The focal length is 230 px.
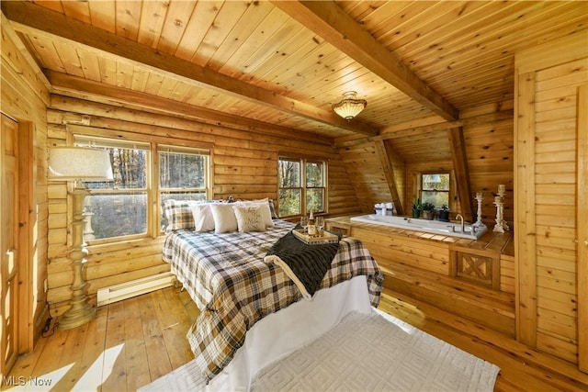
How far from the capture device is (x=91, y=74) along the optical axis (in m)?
2.17

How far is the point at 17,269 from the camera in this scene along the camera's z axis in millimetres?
1743

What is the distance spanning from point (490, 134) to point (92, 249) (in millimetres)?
5322

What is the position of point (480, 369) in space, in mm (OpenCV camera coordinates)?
(1367, 1269, 1660)

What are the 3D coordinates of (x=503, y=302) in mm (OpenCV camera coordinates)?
(1988, 1014, 2160)

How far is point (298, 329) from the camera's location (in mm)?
1823

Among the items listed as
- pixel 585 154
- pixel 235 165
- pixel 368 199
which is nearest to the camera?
pixel 585 154

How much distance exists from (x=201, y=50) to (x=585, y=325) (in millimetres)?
3524

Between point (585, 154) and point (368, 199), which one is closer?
point (585, 154)

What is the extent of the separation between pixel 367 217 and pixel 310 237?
273cm

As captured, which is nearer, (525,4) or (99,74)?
(525,4)

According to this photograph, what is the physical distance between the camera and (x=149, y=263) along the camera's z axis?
9.61 feet

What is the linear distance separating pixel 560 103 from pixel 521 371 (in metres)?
2.02

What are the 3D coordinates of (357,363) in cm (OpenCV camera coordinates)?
(48, 126, 171)

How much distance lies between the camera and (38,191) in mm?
2035

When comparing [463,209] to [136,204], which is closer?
[136,204]

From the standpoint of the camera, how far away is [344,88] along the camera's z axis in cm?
248

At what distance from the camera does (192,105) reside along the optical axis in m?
3.01

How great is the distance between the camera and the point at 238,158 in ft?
12.2

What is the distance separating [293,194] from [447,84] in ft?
9.90

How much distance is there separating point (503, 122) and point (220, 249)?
151 inches

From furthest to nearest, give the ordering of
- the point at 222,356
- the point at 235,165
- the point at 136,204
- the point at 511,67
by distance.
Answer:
the point at 235,165, the point at 136,204, the point at 511,67, the point at 222,356

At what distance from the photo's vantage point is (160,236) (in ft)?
9.88
